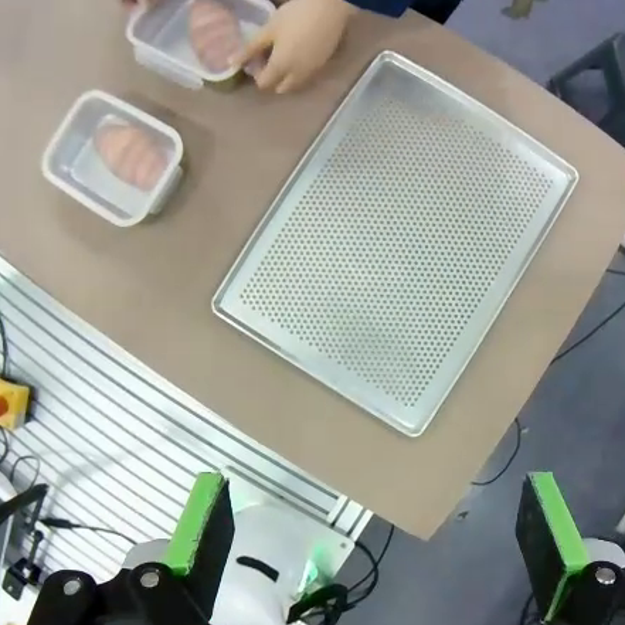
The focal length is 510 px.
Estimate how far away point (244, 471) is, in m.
0.777
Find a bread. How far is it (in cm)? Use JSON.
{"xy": [126, 148], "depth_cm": 56.1}
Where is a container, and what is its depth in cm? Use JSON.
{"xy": [74, 165], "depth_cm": 59.6}
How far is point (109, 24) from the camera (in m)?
0.591
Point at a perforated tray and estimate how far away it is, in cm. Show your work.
Location: (376, 274)
Opposite edges: (293, 174), (501, 307)
Size in the image = sqrt((501 - 293)**2 + (307 - 174)**2) = 247 px
True size ~ 30.8 cm
Distance = focal length * true size / size in the image = 510 * 30.8 / 247 = 63.6 cm
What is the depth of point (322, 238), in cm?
62.0
